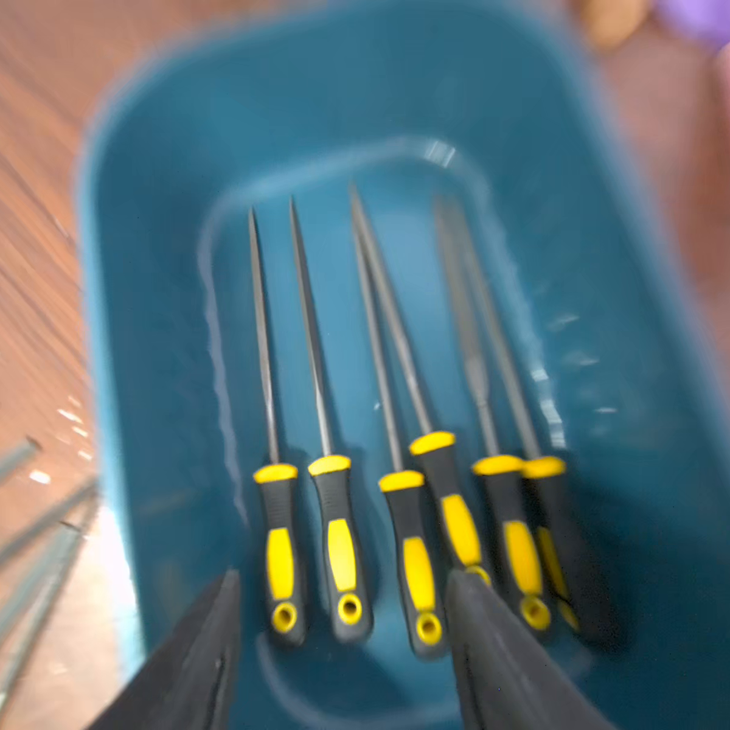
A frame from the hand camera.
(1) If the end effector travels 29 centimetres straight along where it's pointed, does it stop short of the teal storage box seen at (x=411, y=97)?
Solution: no
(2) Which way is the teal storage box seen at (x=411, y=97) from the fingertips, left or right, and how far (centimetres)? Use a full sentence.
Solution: The horizontal offset in the image from the tool tip to the teal storage box seen at (x=411, y=97) is 3.2 centimetres right.
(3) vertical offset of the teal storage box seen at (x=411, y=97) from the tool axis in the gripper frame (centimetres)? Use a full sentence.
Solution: The up/down offset of the teal storage box seen at (x=411, y=97) from the tool axis, in the gripper frame, is 10.4 centimetres up.
